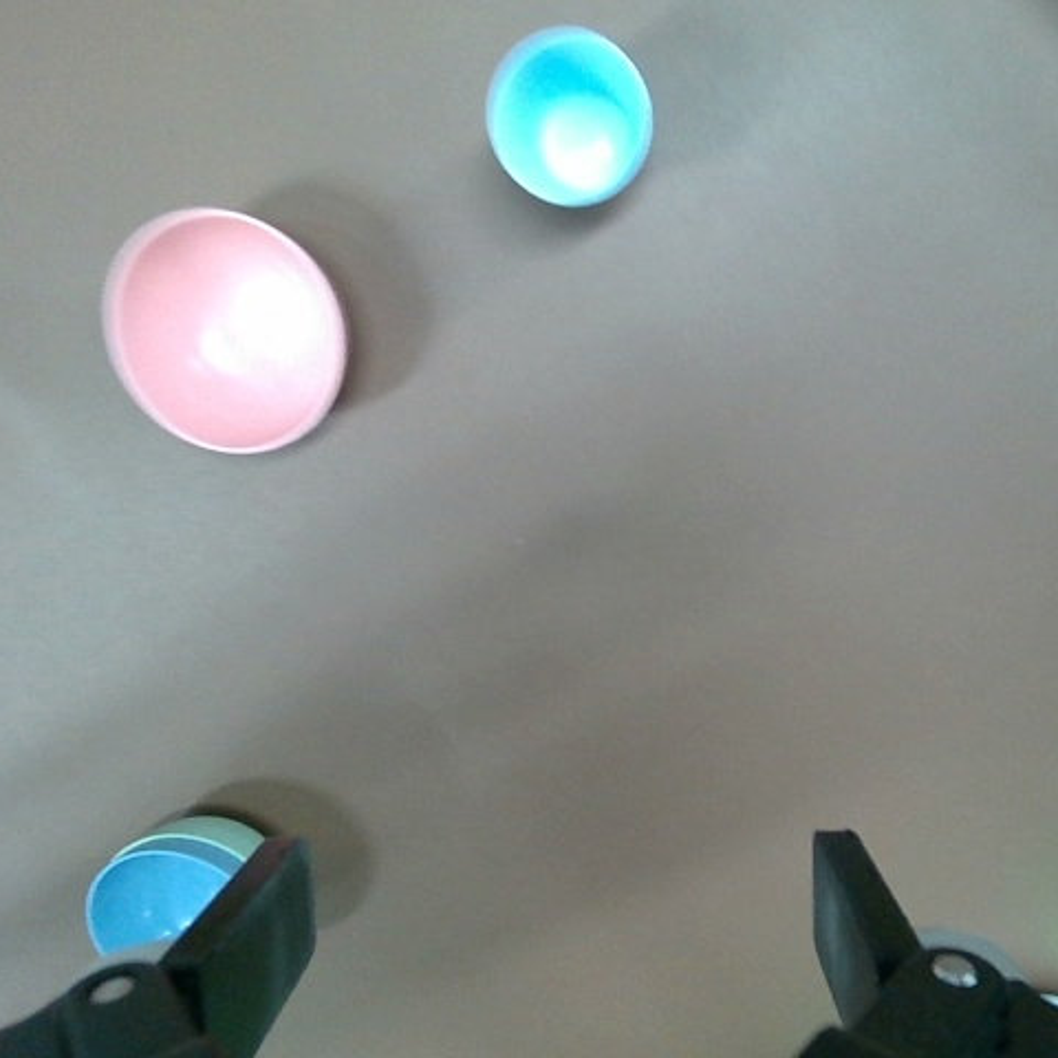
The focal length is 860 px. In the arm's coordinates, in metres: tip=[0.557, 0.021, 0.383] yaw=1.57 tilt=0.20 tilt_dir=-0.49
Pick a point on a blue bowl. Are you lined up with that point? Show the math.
Blue bowl: pixel (569, 100)
Spot straight below the gripper: (658, 449)
Error right in the image ~ -0.048 m
Error up in the image ~ 0.196 m
Image right, in the arm's axes = (cos(yaw), sin(yaw)) = (cos(1.57), sin(1.57)) = (0.001, 1.000)
Image up, in the arm's axes = (-sin(yaw), cos(yaw)) = (-1.000, 0.001)
Move = error right * image right + error up * image up = -0.048 * (0.001, 1.000) + 0.196 * (-1.000, 0.001) = (-0.196, -0.048) m
New position = tip + move = (0.557, 0.021) + (-0.196, -0.048) = (0.361, -0.027) m
Distance to move = sqrt((-0.196)**2 + (-0.048)**2) = 0.202 m
Lined up (within 0.02 m)? 0.202 >= 0.02, so no
